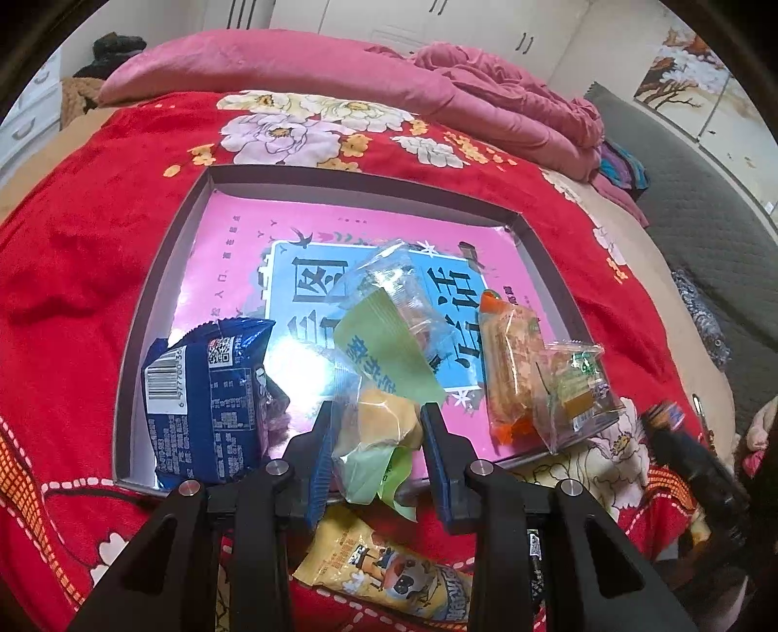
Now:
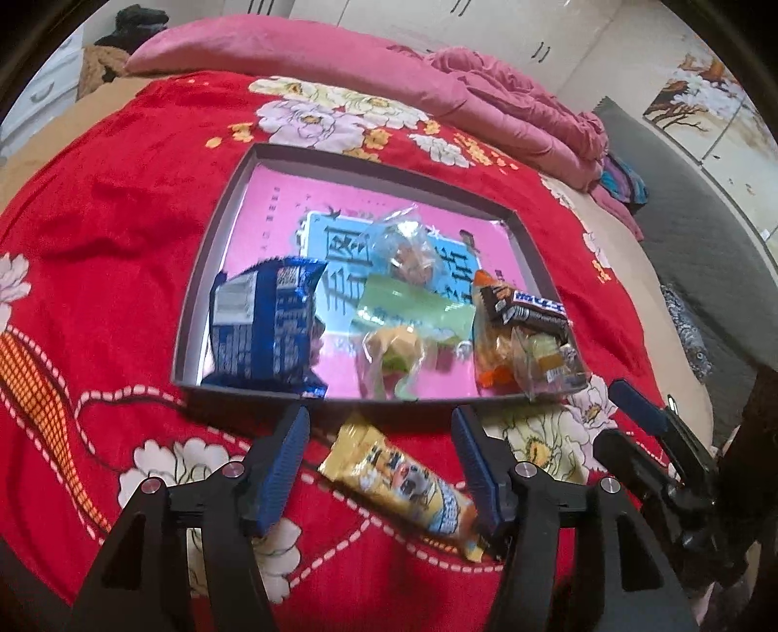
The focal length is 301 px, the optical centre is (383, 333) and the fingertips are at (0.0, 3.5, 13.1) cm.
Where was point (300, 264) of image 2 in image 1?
[237, 331]
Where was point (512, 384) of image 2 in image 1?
[534, 436]
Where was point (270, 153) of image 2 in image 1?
[229, 176]
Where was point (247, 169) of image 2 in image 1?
[201, 199]
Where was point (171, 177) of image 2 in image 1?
[125, 217]
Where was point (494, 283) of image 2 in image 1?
[504, 306]
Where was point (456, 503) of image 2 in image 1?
[463, 591]
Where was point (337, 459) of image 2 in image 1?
[314, 563]
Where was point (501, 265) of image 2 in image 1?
[510, 279]
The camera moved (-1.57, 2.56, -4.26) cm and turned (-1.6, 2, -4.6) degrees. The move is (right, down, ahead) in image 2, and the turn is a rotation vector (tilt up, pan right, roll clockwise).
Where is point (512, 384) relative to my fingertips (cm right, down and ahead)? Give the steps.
Match in image 1: (534, 436)
Lens distortion: too large to triangulate
Depth by eye ~ 21.0 cm
Right of the camera ~ 9.7 cm
Down from the camera ~ 3.8 cm
From the fingertips = (right, down, depth) - fingertips = (9.7, 3.8, 21.0) - (0.0, 3.5, 13.1) = (9.7, 0.3, 7.9) cm
Would closing now pinch that exact spot? no
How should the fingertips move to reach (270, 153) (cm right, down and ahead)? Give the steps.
Match in image 1: (229, 176)
Lens distortion: too large to triangulate
Depth by eye ~ 22.7 cm
Right of the camera ~ -10.4 cm
Down from the camera ~ -16.6 cm
From the fingertips = (right, down, depth) - fingertips = (-10.4, -16.6, 22.7) - (0.0, 3.5, 13.1) = (-10.4, -20.1, 9.6) cm
Would closing now pinch that exact spot? no
